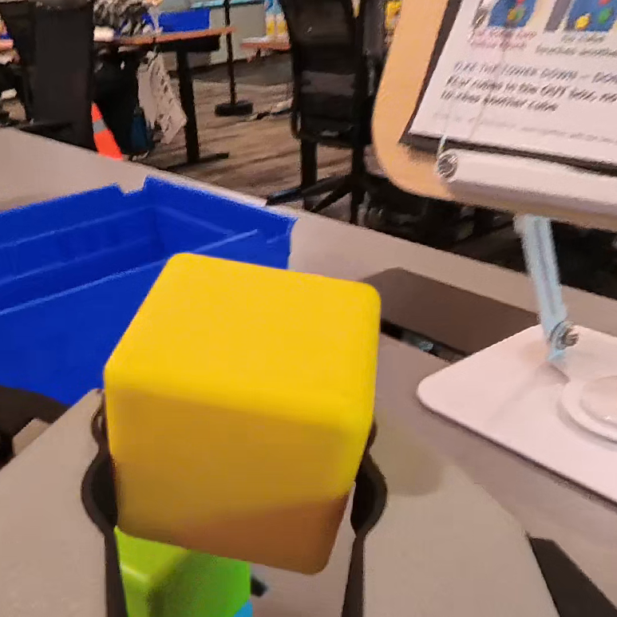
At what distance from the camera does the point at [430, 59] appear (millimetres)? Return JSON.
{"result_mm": 402}

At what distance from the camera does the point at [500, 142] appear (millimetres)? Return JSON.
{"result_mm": 362}

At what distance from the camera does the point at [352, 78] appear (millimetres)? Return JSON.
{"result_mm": 3030}

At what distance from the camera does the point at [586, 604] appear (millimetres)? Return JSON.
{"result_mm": 79}

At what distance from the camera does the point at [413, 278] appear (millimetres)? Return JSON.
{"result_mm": 644}

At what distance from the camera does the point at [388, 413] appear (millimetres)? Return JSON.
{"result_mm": 430}

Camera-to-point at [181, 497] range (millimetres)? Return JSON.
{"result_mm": 105}

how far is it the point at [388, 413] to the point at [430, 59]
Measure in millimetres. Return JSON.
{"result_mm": 202}

